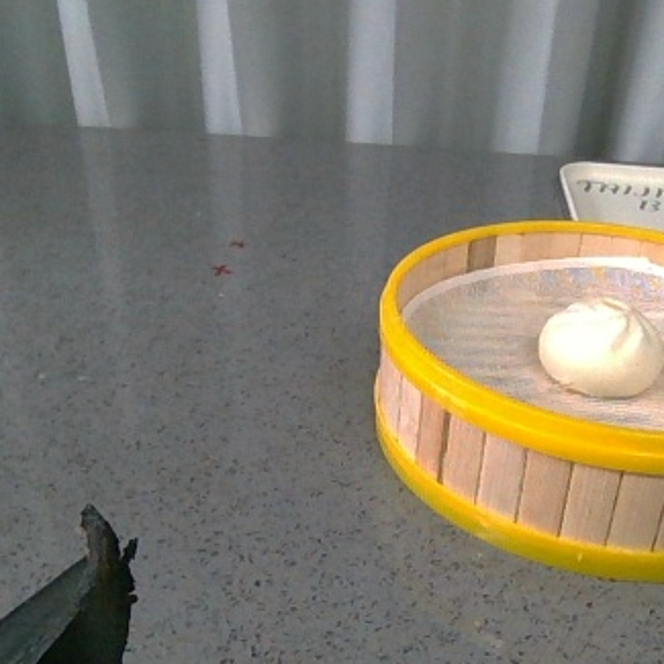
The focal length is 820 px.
<question>The white pleated bun at <601, 344> gets reached by a sideways scan starting at the image centre if the scan goes which way, right or left? Answer in JSON.</question>
<answer>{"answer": "right"}</answer>
<question>To separate the white pleated bun at <601, 344> from the gripper, is it good advice to move the white pleated bun at <601, 344> toward the camera image's left? Answer in JSON.</question>
<answer>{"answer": "no"}</answer>
